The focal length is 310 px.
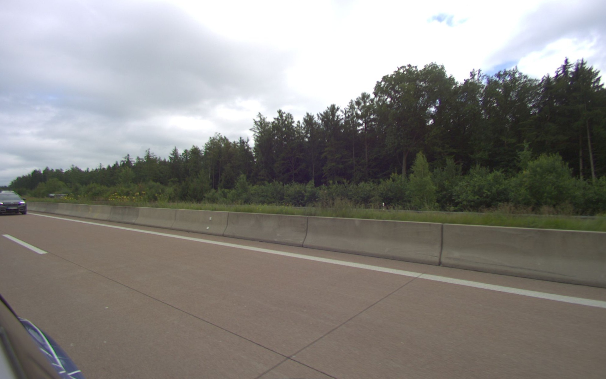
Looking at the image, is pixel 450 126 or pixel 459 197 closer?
pixel 459 197

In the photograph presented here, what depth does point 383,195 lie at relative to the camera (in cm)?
4670

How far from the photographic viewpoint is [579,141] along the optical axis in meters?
55.6

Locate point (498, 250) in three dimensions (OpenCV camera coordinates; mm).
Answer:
(3640, 1089, 5722)

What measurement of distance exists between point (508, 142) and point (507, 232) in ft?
201

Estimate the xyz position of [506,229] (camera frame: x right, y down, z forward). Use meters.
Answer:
(3.76, 0.73, 5.69)

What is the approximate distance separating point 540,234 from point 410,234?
2238mm

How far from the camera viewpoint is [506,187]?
3615 centimetres

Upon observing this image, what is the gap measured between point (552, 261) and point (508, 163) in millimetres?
60109

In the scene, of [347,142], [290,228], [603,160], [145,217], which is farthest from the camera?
[347,142]

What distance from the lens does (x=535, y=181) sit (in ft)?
103

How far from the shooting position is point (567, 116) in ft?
174

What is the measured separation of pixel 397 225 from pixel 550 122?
6435 centimetres

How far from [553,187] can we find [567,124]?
32.2 metres

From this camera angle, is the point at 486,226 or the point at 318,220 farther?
the point at 318,220

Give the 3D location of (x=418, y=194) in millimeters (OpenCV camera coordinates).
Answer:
(15294, 735, 40265)

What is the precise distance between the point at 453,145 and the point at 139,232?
61326 mm

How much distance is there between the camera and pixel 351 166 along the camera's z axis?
258ft

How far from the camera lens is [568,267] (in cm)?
505

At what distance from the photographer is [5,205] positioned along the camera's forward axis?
2628cm

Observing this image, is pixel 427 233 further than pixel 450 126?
No

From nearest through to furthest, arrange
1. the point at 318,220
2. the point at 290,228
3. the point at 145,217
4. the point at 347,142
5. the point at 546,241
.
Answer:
1. the point at 546,241
2. the point at 318,220
3. the point at 290,228
4. the point at 145,217
5. the point at 347,142

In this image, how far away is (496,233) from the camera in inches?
227
